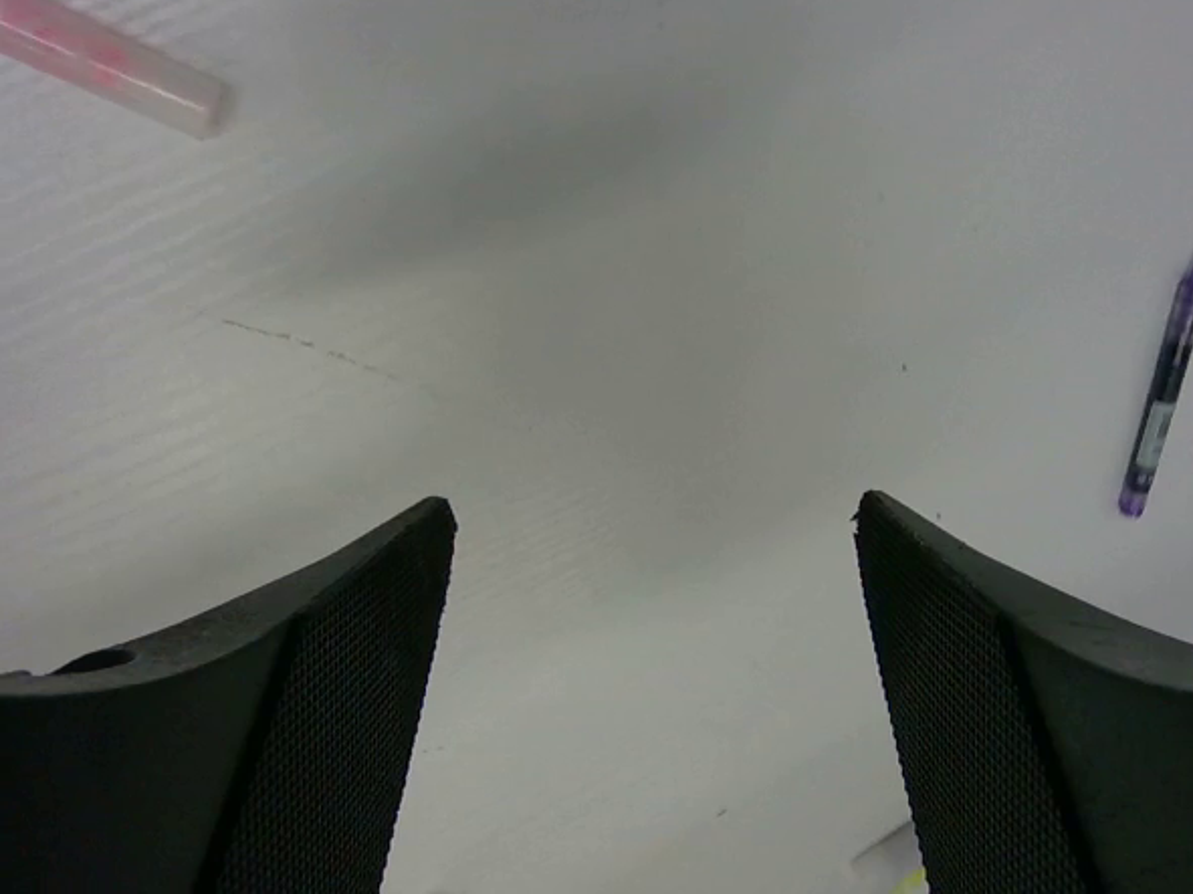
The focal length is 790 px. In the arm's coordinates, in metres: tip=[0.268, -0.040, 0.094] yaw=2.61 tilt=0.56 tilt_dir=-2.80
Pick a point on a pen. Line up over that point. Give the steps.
Pen: at (1191, 293)
Where the gripper would land: (534, 350)
Gap right in the image: about 0.258 m
Gap up in the image: about -0.012 m (measured in the arm's xy plane; from this camera angle, the point appears above the landing spot)
Image right, in the arm's axes = (cos(yaw), sin(yaw)) = (cos(2.61), sin(2.61)) = (-0.862, 0.507)
Image up, in the arm's axes = (-sin(yaw), cos(yaw)) = (-0.507, -0.862)
Move = gap right * image right + gap up * image up = 0.258 * (-0.862, 0.507) + (-0.012) * (-0.507, -0.862) = (-0.216, 0.141) m
New position = tip + move = (0.268, -0.040) + (-0.216, 0.141) = (0.052, 0.101) m
Length of the move = sqrt((-0.216)^2 + 0.141^2) = 0.258 m
Lined up before moving (within 0.02 m)? 0.258 >= 0.02, so no
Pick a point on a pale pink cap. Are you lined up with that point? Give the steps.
Pale pink cap: at (51, 37)
Where the gripper would land: (534, 350)
Gap right in the image: about -0.092 m
Gap up in the image: about 0.082 m
Image right, in the arm's axes = (cos(yaw), sin(yaw)) = (cos(2.61), sin(2.61)) = (-0.862, 0.507)
Image up, in the arm's axes = (-sin(yaw), cos(yaw)) = (-0.507, -0.862)
Move = gap right * image right + gap up * image up = -0.092 * (-0.862, 0.507) + 0.082 * (-0.507, -0.862) = (0.038, -0.117) m
New position = tip + move = (0.268, -0.040) + (0.038, -0.117) = (0.306, -0.157) m
Length of the move = sqrt(0.038^2 + (-0.117)^2) = 0.123 m
Lined up (within 0.02 m)? 0.123 >= 0.02, so no
